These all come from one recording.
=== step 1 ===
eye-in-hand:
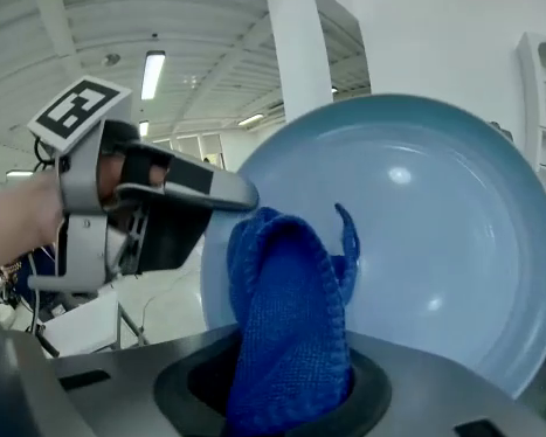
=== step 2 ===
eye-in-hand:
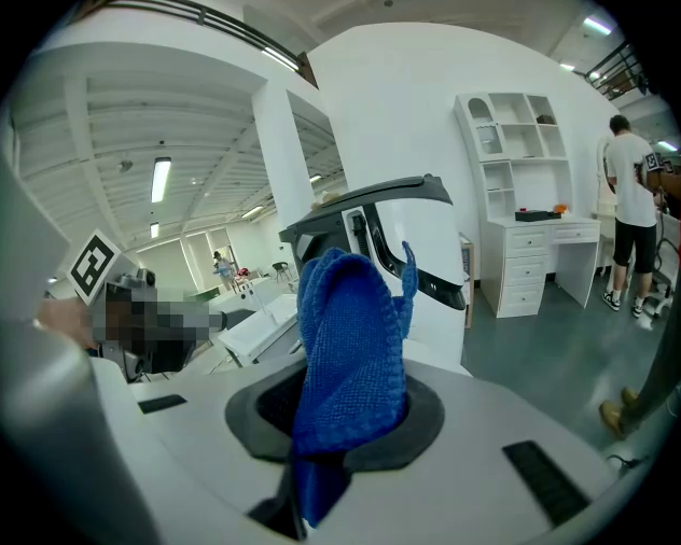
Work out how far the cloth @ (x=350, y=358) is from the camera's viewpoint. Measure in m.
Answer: 0.07 m
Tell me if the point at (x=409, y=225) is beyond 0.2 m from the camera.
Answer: Yes
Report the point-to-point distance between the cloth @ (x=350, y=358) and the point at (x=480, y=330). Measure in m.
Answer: 1.51 m
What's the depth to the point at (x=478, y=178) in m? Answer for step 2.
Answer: 1.08 m
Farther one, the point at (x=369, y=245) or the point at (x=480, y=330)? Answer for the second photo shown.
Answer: The point at (x=480, y=330)
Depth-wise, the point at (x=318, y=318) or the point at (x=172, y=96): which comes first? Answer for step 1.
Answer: The point at (x=318, y=318)
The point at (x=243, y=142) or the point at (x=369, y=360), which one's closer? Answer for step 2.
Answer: The point at (x=369, y=360)
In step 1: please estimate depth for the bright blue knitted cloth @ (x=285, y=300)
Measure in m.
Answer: 0.07 m
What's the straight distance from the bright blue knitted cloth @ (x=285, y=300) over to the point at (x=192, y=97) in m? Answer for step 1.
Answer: 4.37 m
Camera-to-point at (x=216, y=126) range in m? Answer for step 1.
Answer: 5.06 m
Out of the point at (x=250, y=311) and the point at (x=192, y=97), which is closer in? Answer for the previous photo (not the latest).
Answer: The point at (x=250, y=311)
